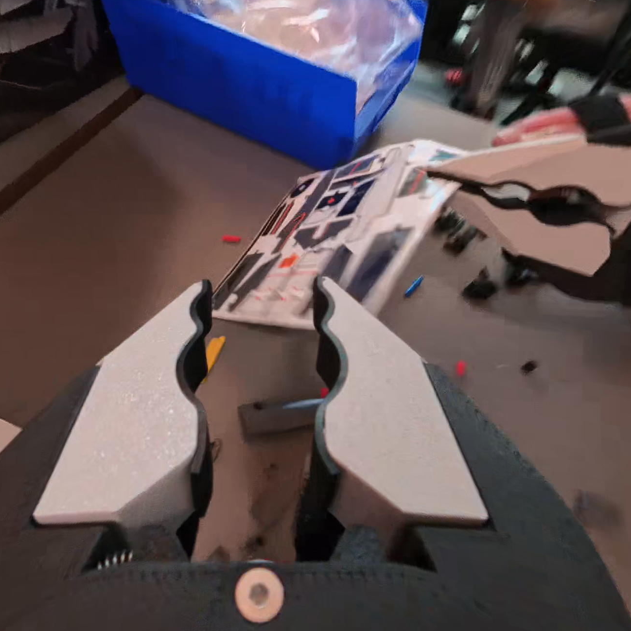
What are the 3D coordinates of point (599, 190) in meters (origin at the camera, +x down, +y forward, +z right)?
(-0.059, 0.209, 0.132)

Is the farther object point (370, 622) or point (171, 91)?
point (171, 91)

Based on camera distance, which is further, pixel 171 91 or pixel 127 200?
pixel 171 91

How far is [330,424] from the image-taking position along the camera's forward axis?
78 millimetres

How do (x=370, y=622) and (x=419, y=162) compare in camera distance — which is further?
(x=419, y=162)

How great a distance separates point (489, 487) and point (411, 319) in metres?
0.280

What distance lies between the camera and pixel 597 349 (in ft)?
1.225

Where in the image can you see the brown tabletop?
(78, 251)

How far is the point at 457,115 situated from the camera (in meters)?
0.547

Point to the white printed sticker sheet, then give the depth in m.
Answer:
(326, 231), 0.245 m

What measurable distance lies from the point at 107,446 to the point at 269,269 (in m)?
0.200

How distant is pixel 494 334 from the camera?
0.356 meters

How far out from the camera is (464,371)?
328 mm

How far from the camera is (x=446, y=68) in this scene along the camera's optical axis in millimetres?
2384

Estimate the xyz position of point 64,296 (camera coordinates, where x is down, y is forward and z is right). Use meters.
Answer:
(-0.015, 0.278, -0.194)

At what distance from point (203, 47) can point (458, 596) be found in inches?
17.49

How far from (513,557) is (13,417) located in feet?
0.907

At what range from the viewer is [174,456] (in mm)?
68

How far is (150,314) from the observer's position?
287 millimetres
